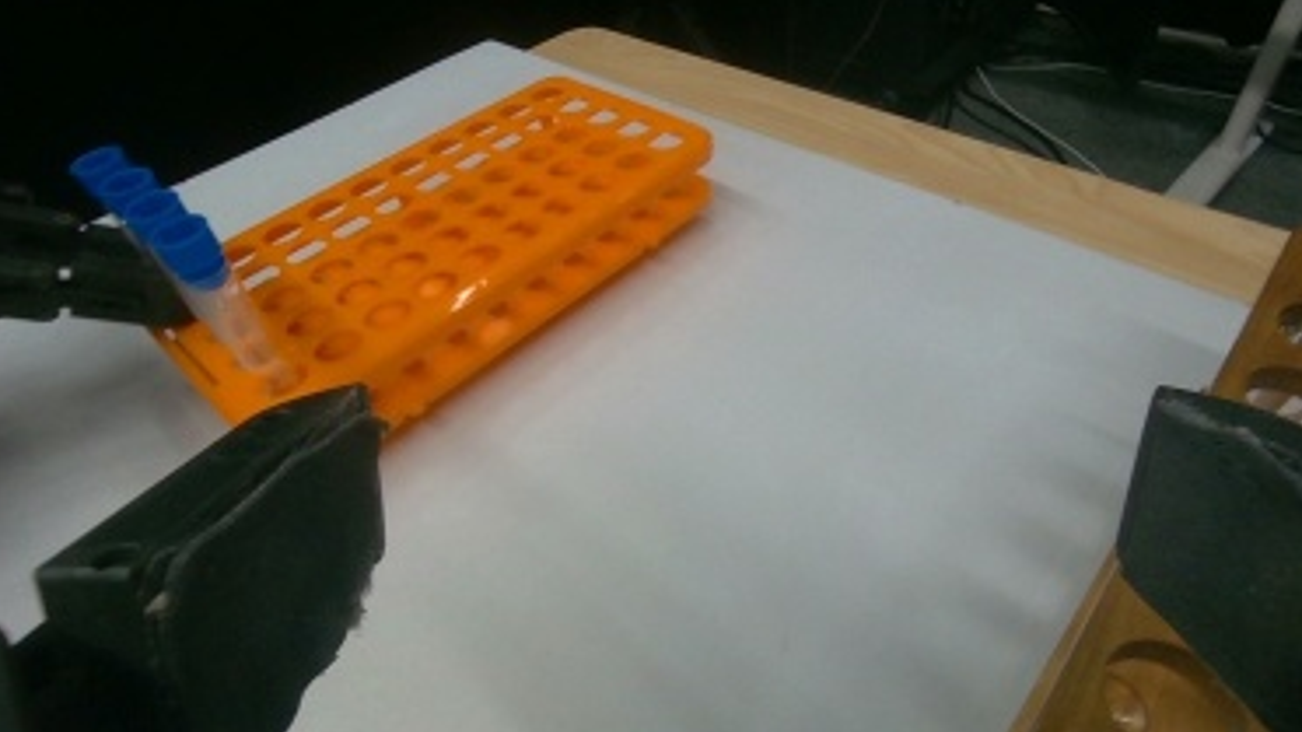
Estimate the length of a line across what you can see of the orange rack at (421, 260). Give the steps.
Actual span ≈ 24.0 cm
Edges: (203, 393), (692, 127)
Apparent span = √((692 − 203)² + (393 − 127)²) = 557 px
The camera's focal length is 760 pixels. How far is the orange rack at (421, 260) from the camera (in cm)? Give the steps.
Distance = focal length × actual span ÷ apparent span = 760 × 24.0 ÷ 557 = 32.7 cm
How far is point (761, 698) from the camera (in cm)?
22.5
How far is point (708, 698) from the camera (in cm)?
22.7
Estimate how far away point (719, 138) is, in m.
0.456
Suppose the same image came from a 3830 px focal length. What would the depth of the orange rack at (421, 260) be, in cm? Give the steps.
Distance = focal length × actual span ÷ apparent span = 3830 × 24.0 ÷ 557 = 165.0 cm
